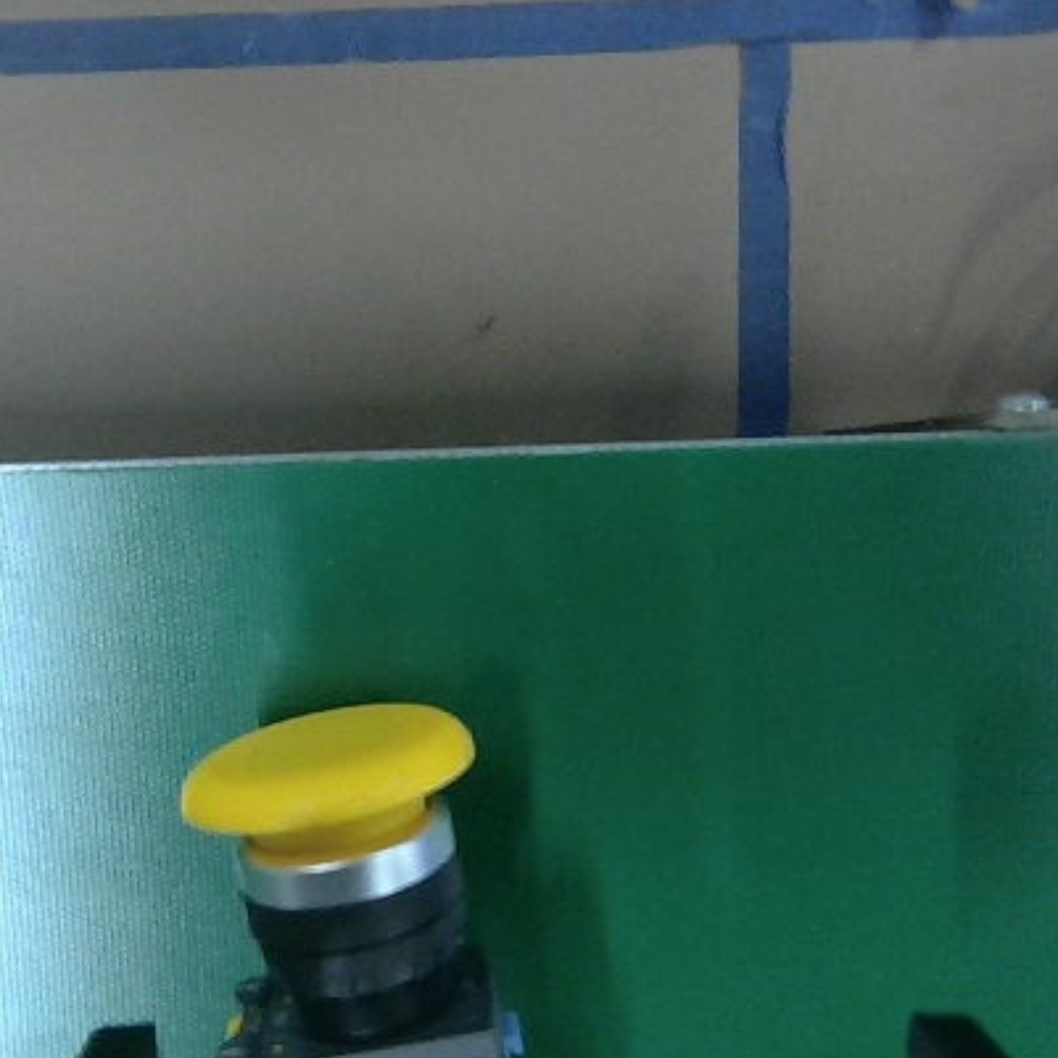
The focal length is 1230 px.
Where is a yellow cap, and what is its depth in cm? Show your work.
Pixel: (333, 784)
Opposite edges: (186, 814), (473, 757)
Apparent size = sqrt((473 - 186)^2 + (814 - 757)^2) = 293 px
Real size: about 4.0 cm
Depth = focal length * real size / apparent size = 1230 * 4.0 / 293 = 16.8 cm
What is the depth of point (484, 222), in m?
0.243
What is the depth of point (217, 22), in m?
0.239
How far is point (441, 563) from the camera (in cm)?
18.1
